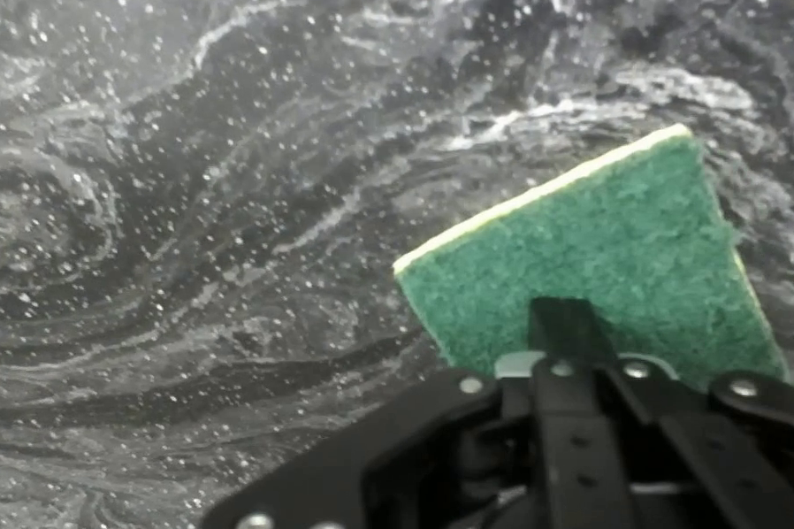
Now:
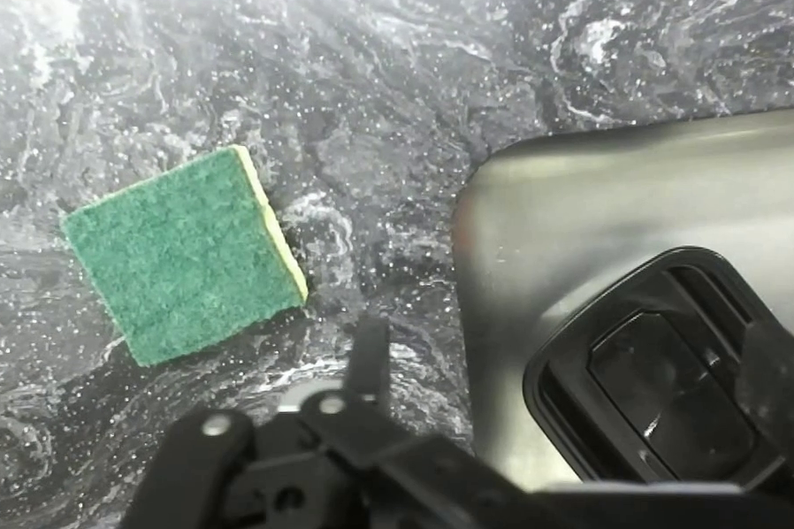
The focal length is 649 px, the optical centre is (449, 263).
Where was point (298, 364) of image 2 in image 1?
[527, 107]
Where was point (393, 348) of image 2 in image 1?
[714, 91]
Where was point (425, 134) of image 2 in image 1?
out of view
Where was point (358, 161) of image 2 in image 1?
out of view
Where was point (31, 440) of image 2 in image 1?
[86, 197]
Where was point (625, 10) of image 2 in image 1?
out of view
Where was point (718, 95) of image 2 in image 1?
out of view
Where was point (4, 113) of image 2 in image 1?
out of view
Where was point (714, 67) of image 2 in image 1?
out of view
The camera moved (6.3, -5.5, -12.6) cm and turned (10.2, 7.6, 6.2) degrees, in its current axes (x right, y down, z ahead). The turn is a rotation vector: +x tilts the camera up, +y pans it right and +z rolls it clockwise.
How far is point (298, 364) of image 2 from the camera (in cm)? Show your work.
Same point in image 1: (527, 107)
Lens distortion: small
Corrected for the turn = (527, 107) rotated by (-10.2, -7.6, -6.2) degrees = (429, 223)
Disparity in y = 223 - 364 = -141 px
Pixels from centre = 223 - 263 = -40 px
Depth = (focal length * move down - pixels from centre * move ahead) / disparity = (649 * (-5.5) - (-40) * (-12.6)) / (-141) = (-3569.5 - 504) / (-141) = -4073.5 / (-141) = 28.9 cm
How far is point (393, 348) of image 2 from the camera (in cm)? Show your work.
Same point in image 1: (714, 91)
Lens distortion: small
Corrected for the turn = (714, 91) rotated by (-10.2, -7.6, -6.2) degrees = (599, 194)
Disparity in x = 599 - 393 = 206 px
Pixels from centre = 599 - 449 = 150 px
Depth = (focal length * move right - pixels from centre * move ahead) / disparity = (649 * 6.3 - 150 * (-12.6)) / 206 = (4088.7 - (-1890)) / 206 = 5978.7 / 206 = 29.0 cm
